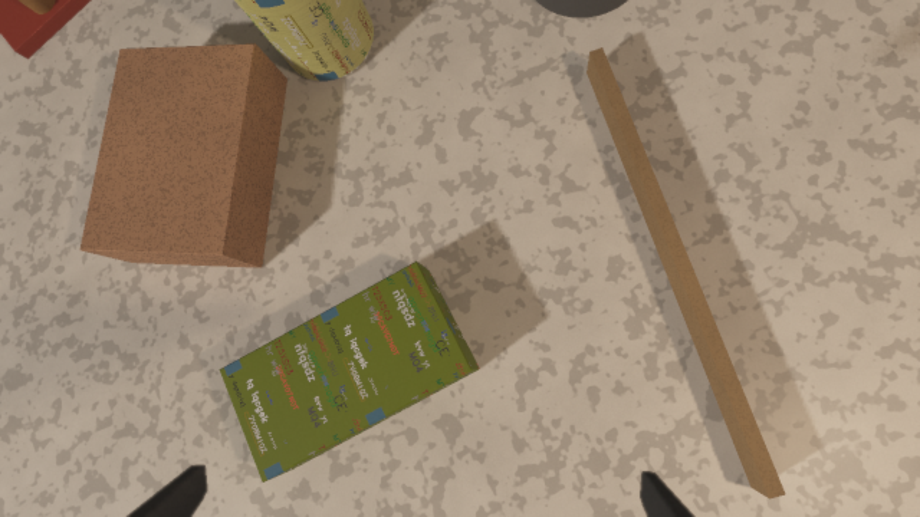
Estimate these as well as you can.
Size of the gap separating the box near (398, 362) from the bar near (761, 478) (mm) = 122 millimetres
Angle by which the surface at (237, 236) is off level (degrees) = 90 deg
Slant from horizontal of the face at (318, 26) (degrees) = 90 deg
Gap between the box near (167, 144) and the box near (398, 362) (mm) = 57 millimetres
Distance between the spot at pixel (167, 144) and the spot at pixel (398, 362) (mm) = 201 millimetres
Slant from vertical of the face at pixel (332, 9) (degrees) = 0 deg
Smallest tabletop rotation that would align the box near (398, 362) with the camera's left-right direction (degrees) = 28 deg
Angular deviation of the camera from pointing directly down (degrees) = 14 deg
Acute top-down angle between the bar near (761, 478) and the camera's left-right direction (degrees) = 73 deg
